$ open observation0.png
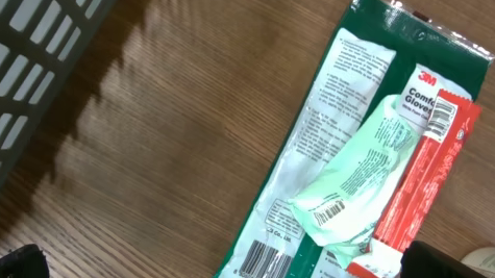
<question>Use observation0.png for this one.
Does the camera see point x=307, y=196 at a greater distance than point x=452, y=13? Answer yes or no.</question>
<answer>No.</answer>
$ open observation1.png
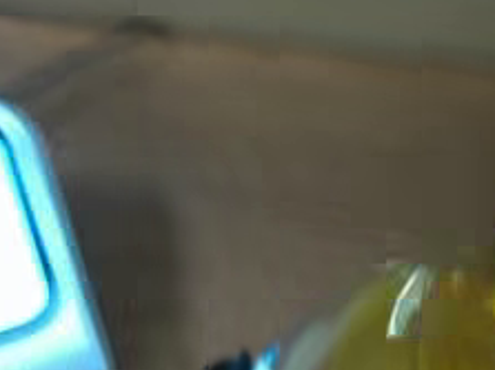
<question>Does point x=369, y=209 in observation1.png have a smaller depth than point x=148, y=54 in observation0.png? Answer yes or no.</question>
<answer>No.</answer>
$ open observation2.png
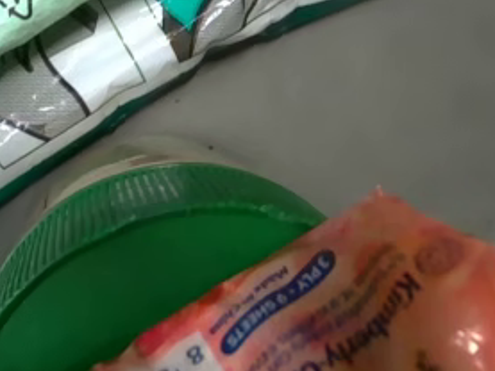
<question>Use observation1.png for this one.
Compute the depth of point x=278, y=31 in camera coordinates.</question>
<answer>Roughly 424 mm.</answer>
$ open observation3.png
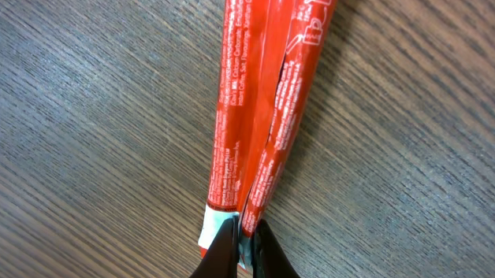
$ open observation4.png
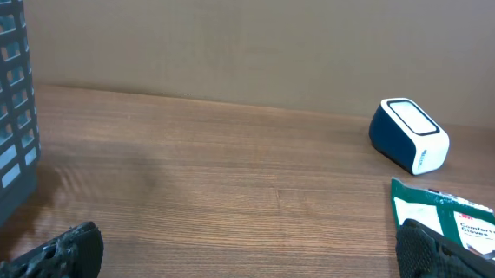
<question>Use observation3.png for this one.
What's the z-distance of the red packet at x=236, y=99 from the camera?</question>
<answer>Roughly 77 mm.</answer>
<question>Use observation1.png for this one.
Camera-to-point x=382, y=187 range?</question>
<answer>Roughly 401 mm.</answer>
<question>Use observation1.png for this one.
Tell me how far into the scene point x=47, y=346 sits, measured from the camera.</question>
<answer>Roughly 293 mm.</answer>
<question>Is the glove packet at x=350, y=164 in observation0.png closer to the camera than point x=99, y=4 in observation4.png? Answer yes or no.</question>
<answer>Yes.</answer>
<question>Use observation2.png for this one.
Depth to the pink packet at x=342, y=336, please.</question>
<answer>Roughly 57 mm.</answer>
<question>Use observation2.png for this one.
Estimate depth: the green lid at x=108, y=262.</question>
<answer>Roughly 72 mm.</answer>
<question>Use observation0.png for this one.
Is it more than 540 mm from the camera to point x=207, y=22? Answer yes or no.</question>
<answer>No.</answer>
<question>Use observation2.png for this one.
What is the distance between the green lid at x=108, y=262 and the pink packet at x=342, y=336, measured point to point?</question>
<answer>Roughly 30 mm.</answer>
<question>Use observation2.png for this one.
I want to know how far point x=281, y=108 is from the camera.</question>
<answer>Roughly 159 mm.</answer>
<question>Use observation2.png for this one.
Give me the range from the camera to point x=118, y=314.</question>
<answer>Roughly 72 mm.</answer>
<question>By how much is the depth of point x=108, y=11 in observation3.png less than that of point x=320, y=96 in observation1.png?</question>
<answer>339 mm.</answer>
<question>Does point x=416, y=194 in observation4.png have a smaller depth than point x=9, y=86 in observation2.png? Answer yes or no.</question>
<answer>No.</answer>
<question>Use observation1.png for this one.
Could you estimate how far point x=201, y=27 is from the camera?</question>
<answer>Roughly 424 mm.</answer>
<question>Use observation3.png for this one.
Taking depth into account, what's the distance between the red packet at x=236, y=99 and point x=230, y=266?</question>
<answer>Roughly 46 mm.</answer>
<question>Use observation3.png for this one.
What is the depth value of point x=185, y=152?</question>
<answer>Roughly 95 mm.</answer>
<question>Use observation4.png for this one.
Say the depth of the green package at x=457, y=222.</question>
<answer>Roughly 350 mm.</answer>
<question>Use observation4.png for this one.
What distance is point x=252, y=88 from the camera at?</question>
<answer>Roughly 614 mm.</answer>
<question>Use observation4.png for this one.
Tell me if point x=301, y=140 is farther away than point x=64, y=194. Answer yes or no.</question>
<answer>Yes.</answer>
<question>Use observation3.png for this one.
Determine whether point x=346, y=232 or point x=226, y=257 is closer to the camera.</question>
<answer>Point x=226, y=257.</answer>
